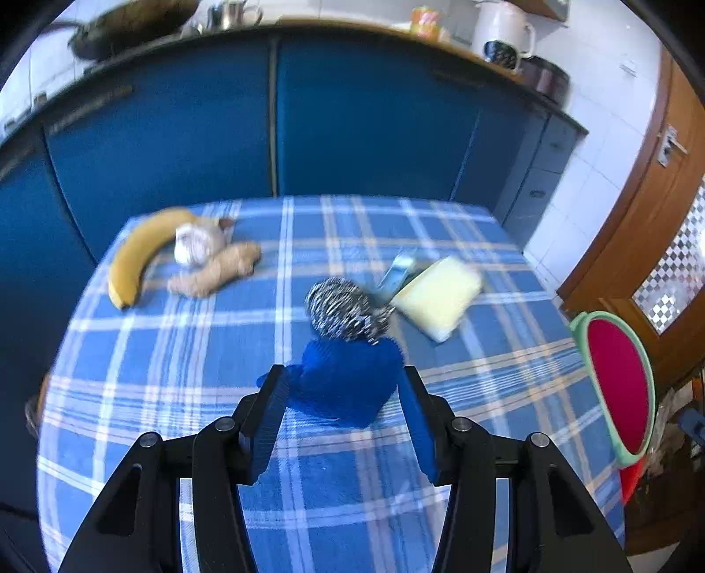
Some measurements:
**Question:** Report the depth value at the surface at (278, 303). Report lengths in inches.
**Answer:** 8.7 in

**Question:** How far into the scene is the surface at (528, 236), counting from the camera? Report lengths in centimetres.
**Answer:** 110.9 cm

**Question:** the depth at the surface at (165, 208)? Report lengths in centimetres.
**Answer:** 36.1 cm

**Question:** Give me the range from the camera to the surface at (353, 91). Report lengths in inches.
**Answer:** 13.9 in

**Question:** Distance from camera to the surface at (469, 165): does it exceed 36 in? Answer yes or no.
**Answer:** no

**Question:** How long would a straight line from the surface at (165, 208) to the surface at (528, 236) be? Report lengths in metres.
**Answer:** 1.432 m

